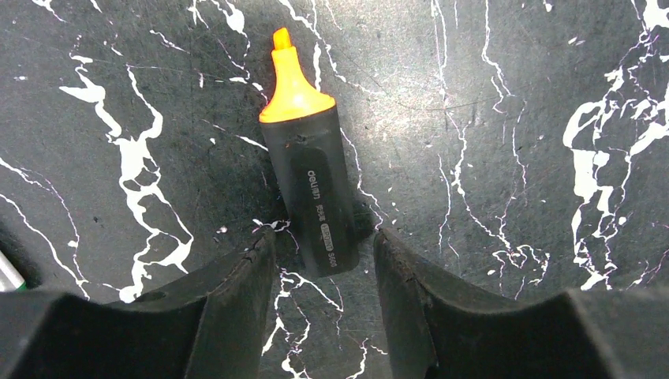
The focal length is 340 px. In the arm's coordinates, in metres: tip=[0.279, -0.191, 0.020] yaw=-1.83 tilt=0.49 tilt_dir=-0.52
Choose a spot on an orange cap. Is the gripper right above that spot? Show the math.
Orange cap: pixel (298, 102)
Going straight down, the gripper lands at: (322, 233)
Error right in the picture ≈ -0.010 m
Error up in the picture ≈ 0.058 m
Picture right, in the arm's axes = (cos(yaw), sin(yaw)) = (cos(-1.83), sin(-1.83)) = (-0.256, -0.967)
Picture up, in the arm's axes = (-sin(yaw), cos(yaw)) = (0.967, -0.256)
Move = error right × picture right + error up × picture up = -0.010 × (-0.256, -0.967) + 0.058 × (0.967, -0.256) = (0.059, -0.005) m
New position = tip + move = (0.279, -0.191) + (0.059, -0.005) = (0.338, -0.196) m
Distance to move = √(0.059² + (-0.005)²) = 0.059 m
Lined up (within 0.02 m)? 0.059 ≥ 0.02, so no
